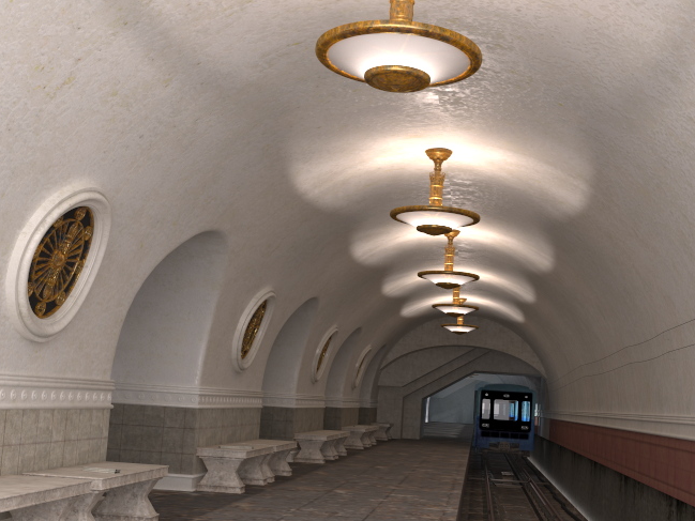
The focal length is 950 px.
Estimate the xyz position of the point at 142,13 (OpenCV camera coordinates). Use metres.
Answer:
(-1.25, -1.51, 6.00)

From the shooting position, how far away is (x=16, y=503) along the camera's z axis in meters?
5.69

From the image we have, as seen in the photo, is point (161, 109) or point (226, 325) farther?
point (226, 325)

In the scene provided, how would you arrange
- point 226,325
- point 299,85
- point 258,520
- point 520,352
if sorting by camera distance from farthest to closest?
point 520,352, point 226,325, point 258,520, point 299,85

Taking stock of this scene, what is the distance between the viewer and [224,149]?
8540 mm

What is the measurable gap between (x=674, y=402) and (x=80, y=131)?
7401 millimetres

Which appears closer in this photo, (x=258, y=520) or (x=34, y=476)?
(x=34, y=476)

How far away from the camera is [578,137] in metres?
8.63

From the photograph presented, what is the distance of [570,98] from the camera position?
7848mm

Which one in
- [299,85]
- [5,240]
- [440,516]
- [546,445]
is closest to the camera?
[5,240]

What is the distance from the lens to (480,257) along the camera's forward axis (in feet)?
58.0

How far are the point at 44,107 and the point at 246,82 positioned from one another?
6.44 ft

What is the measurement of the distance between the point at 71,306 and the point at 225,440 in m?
5.50

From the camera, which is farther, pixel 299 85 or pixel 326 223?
pixel 326 223

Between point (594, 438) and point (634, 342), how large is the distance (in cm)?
574

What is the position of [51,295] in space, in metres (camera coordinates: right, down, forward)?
(-2.20, 0.27, 7.23)

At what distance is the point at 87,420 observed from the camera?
815 centimetres

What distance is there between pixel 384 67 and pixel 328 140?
4.10m

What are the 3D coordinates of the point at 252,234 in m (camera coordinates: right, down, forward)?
(-1.08, -0.29, 10.97)

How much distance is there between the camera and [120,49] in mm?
6196

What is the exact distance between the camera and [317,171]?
1052 cm

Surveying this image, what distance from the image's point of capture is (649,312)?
11.2 meters

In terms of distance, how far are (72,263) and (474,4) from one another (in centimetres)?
369
